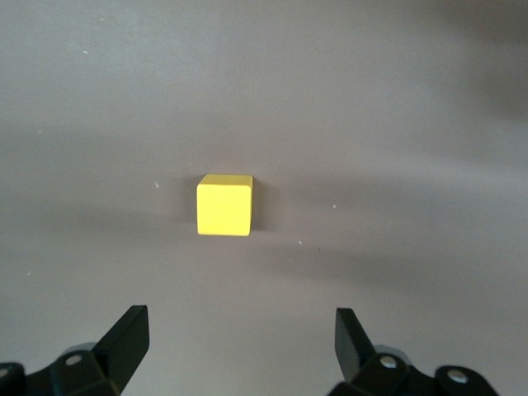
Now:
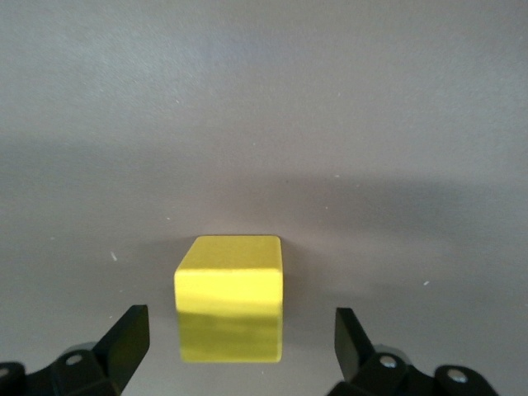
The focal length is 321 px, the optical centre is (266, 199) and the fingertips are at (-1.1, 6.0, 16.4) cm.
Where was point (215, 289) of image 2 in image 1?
[217, 195]
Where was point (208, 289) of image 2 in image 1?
[213, 195]
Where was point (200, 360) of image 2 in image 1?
[208, 232]
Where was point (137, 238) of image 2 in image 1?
[171, 174]
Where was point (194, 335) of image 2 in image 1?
[205, 219]
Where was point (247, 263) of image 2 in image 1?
[233, 183]
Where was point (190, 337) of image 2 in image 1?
[203, 220]
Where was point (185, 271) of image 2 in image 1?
[202, 184]
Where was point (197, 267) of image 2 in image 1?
[208, 183]
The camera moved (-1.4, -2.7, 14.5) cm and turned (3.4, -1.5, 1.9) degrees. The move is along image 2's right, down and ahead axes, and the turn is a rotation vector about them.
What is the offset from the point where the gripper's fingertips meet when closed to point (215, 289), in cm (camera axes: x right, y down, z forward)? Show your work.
In image 1: (217, 195)
Lens distortion: small
Corrected for the turn = (217, 195) rotated by (-3.4, 1.5, -1.9) degrees = (226, 216)
Disparity in y = 216 − 289 = -73 px
Pixels from centre = 216 − 199 = 17 px
Depth = (focal length × move down − pixels from centre × move ahead) ÷ disparity = (321 × (-2.7) − 17 × 14.5) ÷ (-73) = (-866.7 − 246.5) ÷ (-73) = -1113.2 ÷ (-73) = 15.2 cm
Right of the camera = (x − centre x) × depth ÷ focal length = (215 − 266) × 15.2 ÷ 321 = -2.4 cm
Down from the camera = (y − centre y) × depth ÷ focal length = (289 − 199) × 15.2 ÷ 321 = 4.3 cm
Offset = (right, down, depth) − fingertips = (-2.4, 4.3, 15.2) − (-1.1, 6.0, 16.4) = (-1.3, -1.7, -1.2) cm
Between the fingers? maybe
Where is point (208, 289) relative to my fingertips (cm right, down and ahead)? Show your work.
In image 1: (213, 195)
Lens distortion: small
Corrected for the turn = (213, 195) rotated by (-3.4, 1.5, -1.9) degrees = (222, 216)
Disparity in y = 216 − 289 = -73 px
Pixels from centre = 216 − 199 = 17 px
Depth = (focal length × move down − pixels from centre × move ahead) ÷ disparity = (321 × (-2.7) − 17 × 14.5) ÷ (-73) = (-866.7 − 246.5) ÷ (-73) = -1113.2 ÷ (-73) = 15.2 cm
Right of the camera = (x − centre x) × depth ÷ focal length = (208 − 266) × 15.2 ÷ 321 = -2.7 cm
Down from the camera = (y − centre y) × depth ÷ focal length = (289 − 199) × 15.2 ÷ 321 = 4.3 cm
Offset = (right, down, depth) − fingertips = (-2.7, 4.3, 15.2) − (-1.1, 6.0, 16.4) = (-1.6, -1.7, -1.2) cm
Between the fingers? no
